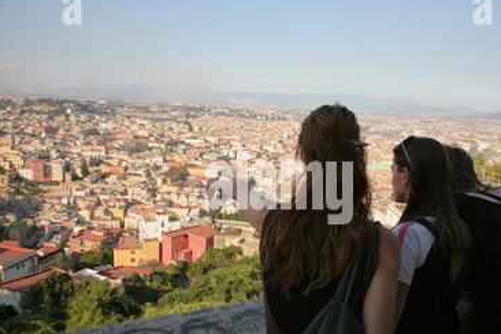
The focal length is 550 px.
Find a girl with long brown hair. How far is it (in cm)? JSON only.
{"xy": [327, 249], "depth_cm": 135.6}
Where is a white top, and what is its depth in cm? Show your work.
Location: (414, 249)
Edge pixels: (405, 284), (426, 218)
Size in the image = sqrt((426 - 405)^2 + (284 - 218)^2) = 69 px
Physical size ≈ 19.3 cm
Distance = focal length * physical size / size in the image = 550 * 19.3 / 69 = 153.8 cm
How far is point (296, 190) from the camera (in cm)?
144.9
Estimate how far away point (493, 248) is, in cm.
170.7
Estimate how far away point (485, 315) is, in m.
1.754
